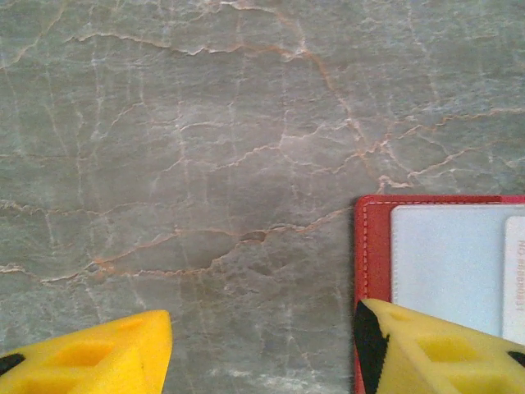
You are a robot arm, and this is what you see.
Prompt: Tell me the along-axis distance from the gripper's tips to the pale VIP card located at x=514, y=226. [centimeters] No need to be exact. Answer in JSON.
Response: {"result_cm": 5}

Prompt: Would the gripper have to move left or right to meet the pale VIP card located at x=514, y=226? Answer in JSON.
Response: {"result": "right"}

